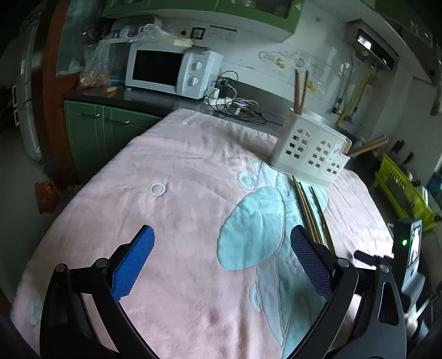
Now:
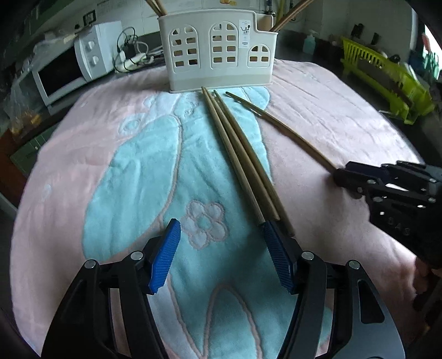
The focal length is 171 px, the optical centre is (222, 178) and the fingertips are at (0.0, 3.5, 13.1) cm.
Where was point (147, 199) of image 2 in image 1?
[269, 241]
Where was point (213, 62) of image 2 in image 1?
[307, 162]
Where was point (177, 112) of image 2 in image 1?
[278, 188]
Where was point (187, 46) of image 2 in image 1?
[300, 145]
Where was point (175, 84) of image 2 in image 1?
[277, 163]
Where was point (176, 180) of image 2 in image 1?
[283, 236]
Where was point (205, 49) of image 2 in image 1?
[308, 152]
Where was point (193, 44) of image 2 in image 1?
[303, 145]
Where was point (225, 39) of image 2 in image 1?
[322, 151]
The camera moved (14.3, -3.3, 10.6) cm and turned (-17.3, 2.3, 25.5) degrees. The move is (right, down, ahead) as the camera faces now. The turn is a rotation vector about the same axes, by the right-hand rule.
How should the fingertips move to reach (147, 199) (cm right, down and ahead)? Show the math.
Match in image 1: (269, 241)
Lens distortion: too large to triangulate
Depth by eye ≈ 14.0 cm
Right of the camera ≈ -6.7 cm
Down from the camera ≈ 1.9 cm
Offset = (right, down, depth) - fingertips = (-6.7, 1.9, 14.0) - (0.0, 3.5, 13.1) = (-6.7, -1.6, 0.9) cm
Between the fingers? no
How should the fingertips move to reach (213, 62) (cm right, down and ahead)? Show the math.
Match in image 1: (307, 162)
Lens distortion: too large to triangulate
Depth by eye ≈ 23.0 cm
Right of the camera ≈ -1.5 cm
Down from the camera ≈ -18.8 cm
Offset = (right, down, depth) - fingertips = (-1.5, -18.8, 23.0) - (0.0, 3.5, 13.1) = (-1.5, -22.3, 9.9) cm
Between the fingers? no
